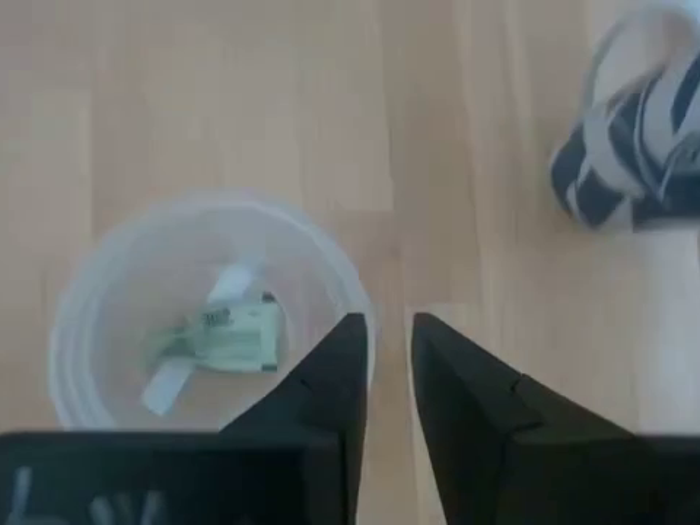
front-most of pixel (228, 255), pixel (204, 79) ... pixel (228, 255)
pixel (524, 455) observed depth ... 0.055 meters
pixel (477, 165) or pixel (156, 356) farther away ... pixel (477, 165)
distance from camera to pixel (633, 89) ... 0.220 meters
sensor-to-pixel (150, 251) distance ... 0.164 meters
